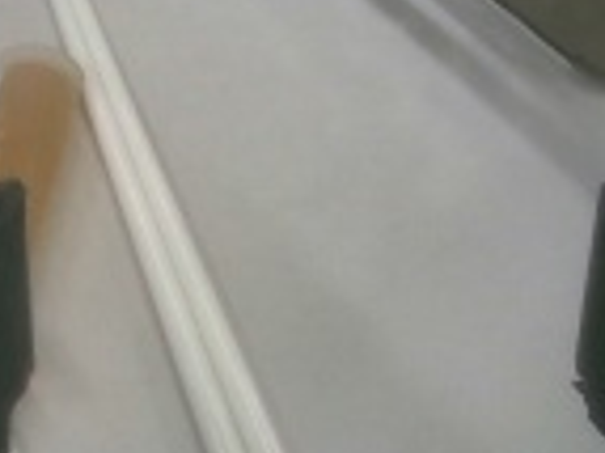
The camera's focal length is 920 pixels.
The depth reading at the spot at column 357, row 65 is 0.230 m.
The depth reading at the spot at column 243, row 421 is 0.184 m.
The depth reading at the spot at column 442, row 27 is 0.236 m.
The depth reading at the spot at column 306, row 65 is 0.229 m.
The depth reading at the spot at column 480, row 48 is 0.234 m.
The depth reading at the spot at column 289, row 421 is 0.185 m.
